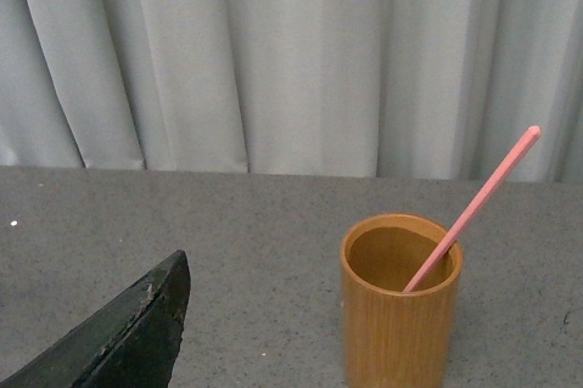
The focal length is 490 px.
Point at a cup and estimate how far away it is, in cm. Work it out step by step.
Pixel: (394, 331)
Endpoints: (343, 314), (453, 314)
Span in the image = 453 - 343 = 110 px
Physical span ≈ 7.4 cm
Depth = focal length · physical span / span in the image = 490 · 7.4 / 110 = 33.0 cm
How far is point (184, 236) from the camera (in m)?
0.539
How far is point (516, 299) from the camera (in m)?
0.460
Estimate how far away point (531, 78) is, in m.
0.594
